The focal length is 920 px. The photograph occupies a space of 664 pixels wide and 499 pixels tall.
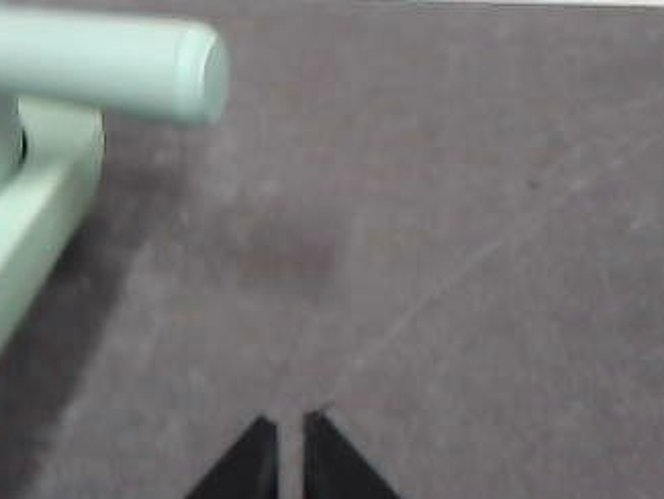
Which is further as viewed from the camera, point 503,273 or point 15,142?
point 503,273

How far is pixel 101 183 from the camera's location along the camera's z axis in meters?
0.45

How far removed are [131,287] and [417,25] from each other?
1.195 feet

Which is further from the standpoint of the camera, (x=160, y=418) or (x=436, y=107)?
(x=436, y=107)

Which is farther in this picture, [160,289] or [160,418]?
[160,289]

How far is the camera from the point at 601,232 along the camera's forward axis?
42.6 centimetres

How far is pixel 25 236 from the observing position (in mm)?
307

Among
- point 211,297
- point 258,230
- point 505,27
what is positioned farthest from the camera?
point 505,27

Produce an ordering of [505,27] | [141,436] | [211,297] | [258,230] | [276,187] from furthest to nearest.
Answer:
[505,27] → [276,187] → [258,230] → [211,297] → [141,436]

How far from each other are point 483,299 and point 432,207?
2.93 inches

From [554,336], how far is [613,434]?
5.3 centimetres

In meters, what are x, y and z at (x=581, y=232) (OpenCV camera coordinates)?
(0.113, -0.008, 0.426)

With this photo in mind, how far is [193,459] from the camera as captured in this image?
0.980 ft

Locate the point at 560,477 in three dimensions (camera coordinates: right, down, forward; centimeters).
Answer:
(7.2, 7.2, 29.8)

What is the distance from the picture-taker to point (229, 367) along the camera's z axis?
13.28 inches

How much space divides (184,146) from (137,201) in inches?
2.43

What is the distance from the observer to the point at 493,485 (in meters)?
0.29

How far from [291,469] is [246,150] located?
227mm

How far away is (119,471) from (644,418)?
177 millimetres

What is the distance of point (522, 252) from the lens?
0.41m

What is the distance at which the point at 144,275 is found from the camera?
0.39m

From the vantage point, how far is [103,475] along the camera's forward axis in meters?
0.29

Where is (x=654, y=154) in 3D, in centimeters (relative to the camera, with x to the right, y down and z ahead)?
(16.9, -5.0, 49.3)
